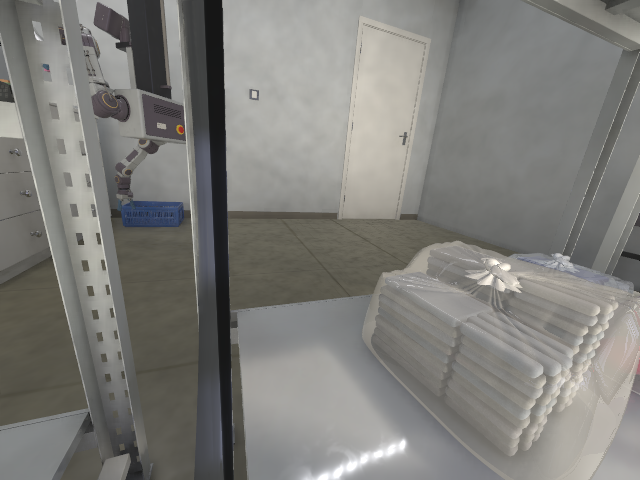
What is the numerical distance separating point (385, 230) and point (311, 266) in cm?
137.3

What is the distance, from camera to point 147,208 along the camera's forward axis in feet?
6.569

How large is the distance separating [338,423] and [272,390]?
90 mm

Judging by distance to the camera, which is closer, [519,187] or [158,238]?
[158,238]

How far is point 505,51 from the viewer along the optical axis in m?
2.304

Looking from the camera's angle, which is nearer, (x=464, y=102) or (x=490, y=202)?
(x=490, y=202)

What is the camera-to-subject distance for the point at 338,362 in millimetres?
370

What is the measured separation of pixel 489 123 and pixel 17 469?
3.319 meters

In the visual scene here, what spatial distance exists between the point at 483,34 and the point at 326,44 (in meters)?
1.595

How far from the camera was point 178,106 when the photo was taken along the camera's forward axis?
4.296 feet

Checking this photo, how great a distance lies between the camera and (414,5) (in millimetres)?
2591

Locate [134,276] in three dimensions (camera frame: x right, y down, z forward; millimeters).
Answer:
(-922, 181, 1229)

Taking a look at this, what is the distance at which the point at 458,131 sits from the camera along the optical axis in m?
2.789

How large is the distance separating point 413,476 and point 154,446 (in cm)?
56.8

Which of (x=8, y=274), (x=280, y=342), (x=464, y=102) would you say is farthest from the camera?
(x=464, y=102)

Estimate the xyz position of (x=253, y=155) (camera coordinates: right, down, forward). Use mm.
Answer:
(-670, -851, 2493)

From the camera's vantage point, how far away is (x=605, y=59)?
5.580ft

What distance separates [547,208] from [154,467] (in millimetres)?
2771

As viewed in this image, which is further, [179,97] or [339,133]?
[339,133]

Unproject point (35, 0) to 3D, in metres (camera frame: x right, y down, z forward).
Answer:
(-0.274, -0.231, 0.239)

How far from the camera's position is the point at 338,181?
113.52 inches

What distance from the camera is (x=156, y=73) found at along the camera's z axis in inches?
47.19

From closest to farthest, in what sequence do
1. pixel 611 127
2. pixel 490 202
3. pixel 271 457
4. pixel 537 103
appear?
pixel 271 457
pixel 611 127
pixel 537 103
pixel 490 202
